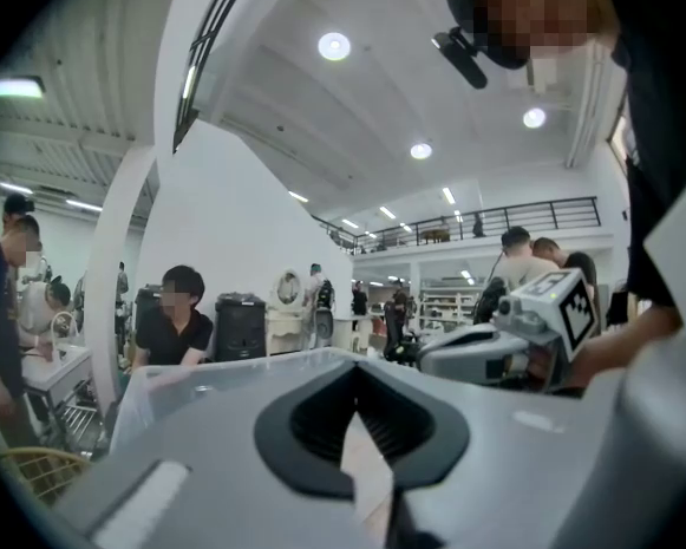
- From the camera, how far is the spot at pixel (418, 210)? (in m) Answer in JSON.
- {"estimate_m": 6.658}
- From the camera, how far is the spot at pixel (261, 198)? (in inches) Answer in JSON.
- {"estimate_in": 110.8}
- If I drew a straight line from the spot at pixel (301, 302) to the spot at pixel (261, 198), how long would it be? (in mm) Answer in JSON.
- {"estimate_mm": 1995}
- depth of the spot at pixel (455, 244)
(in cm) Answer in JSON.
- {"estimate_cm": 426.1}
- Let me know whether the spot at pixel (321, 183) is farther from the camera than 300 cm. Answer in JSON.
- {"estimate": true}
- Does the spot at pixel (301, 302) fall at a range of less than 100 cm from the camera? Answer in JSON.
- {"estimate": false}
